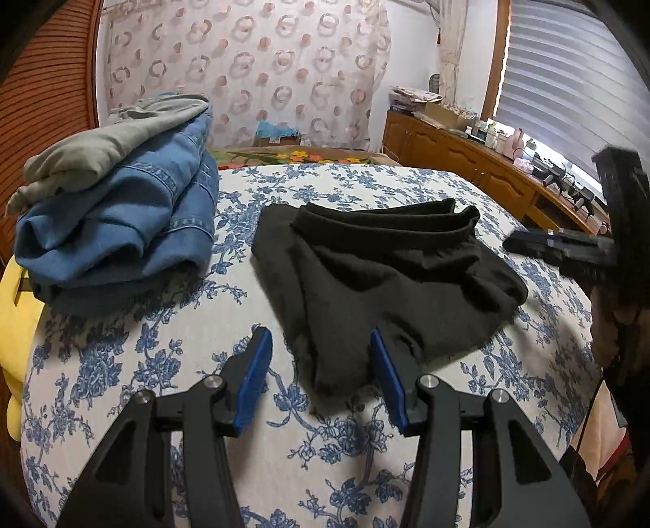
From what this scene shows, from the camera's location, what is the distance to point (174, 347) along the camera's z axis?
0.135 m

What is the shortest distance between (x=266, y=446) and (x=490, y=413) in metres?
0.105

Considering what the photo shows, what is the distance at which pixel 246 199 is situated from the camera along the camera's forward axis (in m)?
0.275

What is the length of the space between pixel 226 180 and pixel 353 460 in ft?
1.104

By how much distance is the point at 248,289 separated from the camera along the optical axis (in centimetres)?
17.9

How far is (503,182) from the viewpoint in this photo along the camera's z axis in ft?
3.554

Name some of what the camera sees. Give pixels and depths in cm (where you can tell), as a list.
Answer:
- black pants (385,268): 16.7 cm
- blue-flowered bedspread (163,366): 12.4 cm
- grey garment (109,142)

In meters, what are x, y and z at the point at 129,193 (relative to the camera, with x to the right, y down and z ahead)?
(-0.127, -0.050, 0.122)

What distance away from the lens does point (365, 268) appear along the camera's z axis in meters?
0.165

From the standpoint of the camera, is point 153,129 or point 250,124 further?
point 250,124

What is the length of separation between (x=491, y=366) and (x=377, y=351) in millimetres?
121

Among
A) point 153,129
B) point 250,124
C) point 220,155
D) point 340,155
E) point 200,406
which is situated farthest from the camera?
point 250,124

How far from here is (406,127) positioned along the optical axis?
1769mm

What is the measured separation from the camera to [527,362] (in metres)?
0.149

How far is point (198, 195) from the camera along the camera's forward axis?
0.199 meters

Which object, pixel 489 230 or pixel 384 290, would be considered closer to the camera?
pixel 384 290

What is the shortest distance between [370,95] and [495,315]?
7.195ft

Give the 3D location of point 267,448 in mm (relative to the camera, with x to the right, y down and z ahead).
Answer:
(-29, 92, 102)
